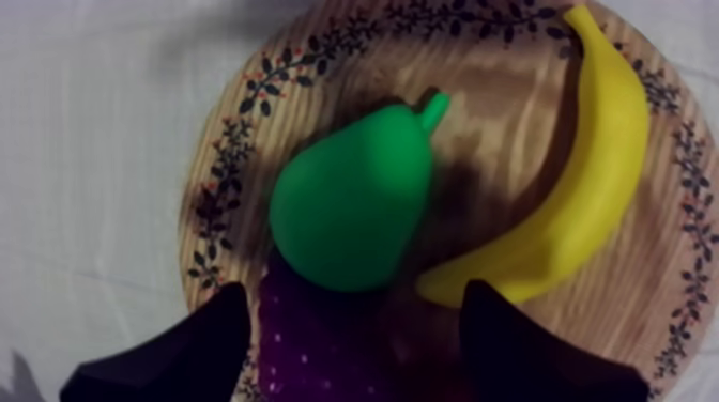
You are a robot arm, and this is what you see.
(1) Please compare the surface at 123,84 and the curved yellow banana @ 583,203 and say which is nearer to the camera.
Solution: curved yellow banana @ 583,203
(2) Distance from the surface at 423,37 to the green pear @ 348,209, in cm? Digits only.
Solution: 8.5
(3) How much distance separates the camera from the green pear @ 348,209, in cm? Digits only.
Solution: 15.6
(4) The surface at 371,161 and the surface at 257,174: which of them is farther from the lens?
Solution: surface at 257,174
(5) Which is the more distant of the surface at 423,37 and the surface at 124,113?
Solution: surface at 124,113
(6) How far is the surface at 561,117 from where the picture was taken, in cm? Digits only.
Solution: 17.8
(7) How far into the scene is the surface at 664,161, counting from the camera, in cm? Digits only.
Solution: 17.0
